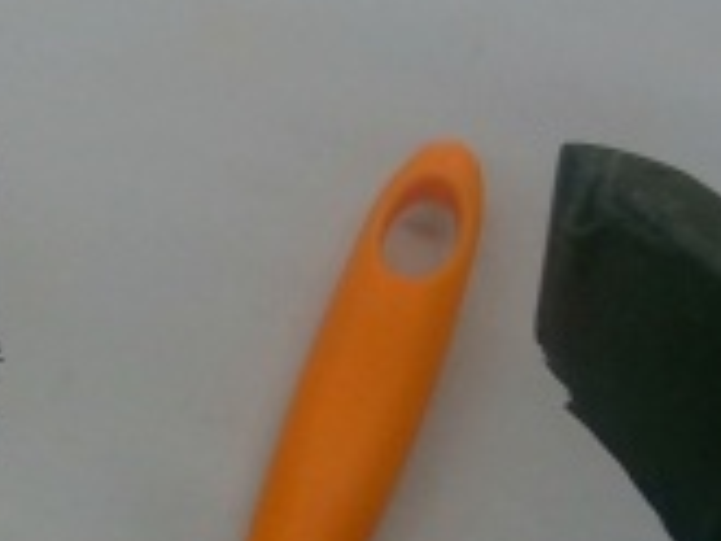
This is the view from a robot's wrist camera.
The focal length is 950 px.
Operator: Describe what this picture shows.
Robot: An orange handle with a hole near its rounded tip reaches up from the bottom edge over a plain grey surface. A dark, blunt-ended shape, likely part of the gripper, comes in from the right. The picture is a little blurry and the rest of the surface looks mostly bare.
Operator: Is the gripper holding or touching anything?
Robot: Nothing that can be seen.
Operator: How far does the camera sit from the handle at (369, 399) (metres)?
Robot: 0.179 m
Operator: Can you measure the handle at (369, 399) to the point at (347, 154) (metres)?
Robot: 0.067 m
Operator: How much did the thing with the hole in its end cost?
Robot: The photo can't tell me that.
